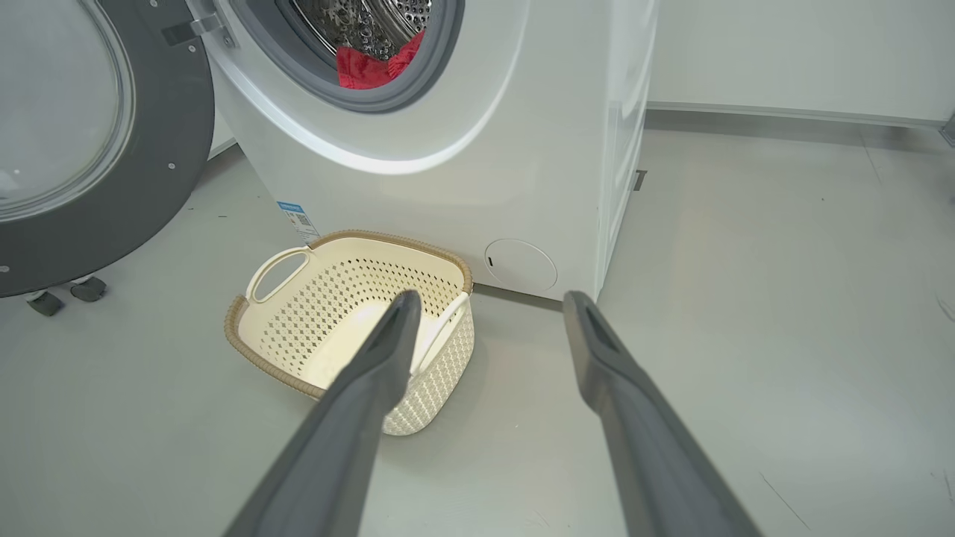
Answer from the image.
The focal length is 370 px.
**Question:** For a two-finger grasp, how wide is the round cover? Use a full sentence.
**Answer:** Edge to edge, the round cover spans 100 mm.

**Question:** Taking depth into account, what's the distance between the round cover and the clothes? Use a full sentence.
**Answer:** As the crow flies, the round cover to the clothes is 320 mm.

